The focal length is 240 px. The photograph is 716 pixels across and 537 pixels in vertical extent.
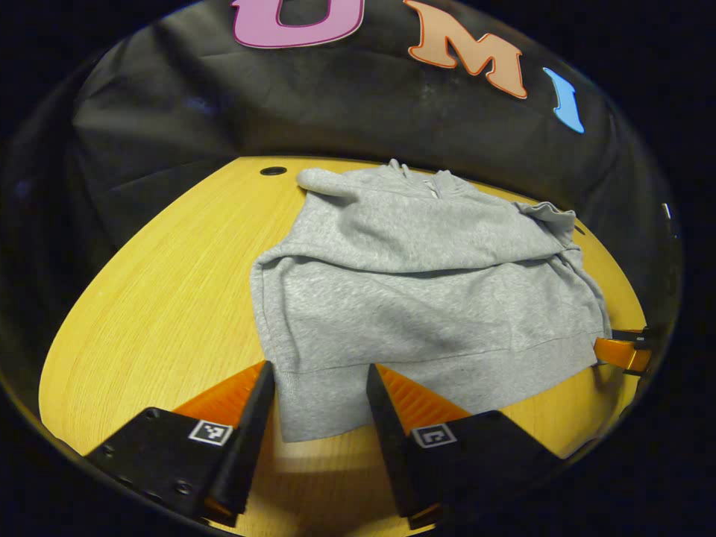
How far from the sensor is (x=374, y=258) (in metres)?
0.220

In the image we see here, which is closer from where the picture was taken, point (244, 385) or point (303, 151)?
point (244, 385)

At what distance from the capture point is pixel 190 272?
195 mm

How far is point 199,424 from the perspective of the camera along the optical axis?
2.16 inches

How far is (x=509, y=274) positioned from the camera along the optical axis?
0.739 ft

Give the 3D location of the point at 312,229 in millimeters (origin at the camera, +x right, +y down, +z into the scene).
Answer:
(-47, -46, 239)

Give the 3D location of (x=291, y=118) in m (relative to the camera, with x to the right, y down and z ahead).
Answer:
(-0.130, -0.371, 0.409)

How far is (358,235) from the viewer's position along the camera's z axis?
23.2cm

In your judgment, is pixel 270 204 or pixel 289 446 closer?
pixel 289 446

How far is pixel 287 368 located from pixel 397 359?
7.5cm

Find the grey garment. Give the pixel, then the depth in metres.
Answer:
[428, 298], 0.201 metres

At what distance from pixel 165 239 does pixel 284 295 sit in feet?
0.652

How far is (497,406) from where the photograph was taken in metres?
0.121

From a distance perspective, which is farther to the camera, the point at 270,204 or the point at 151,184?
the point at 151,184

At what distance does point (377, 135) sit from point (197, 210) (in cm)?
41.1

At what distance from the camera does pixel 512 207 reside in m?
0.318

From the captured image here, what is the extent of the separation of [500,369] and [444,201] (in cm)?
20.5

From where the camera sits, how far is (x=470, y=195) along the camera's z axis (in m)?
0.383
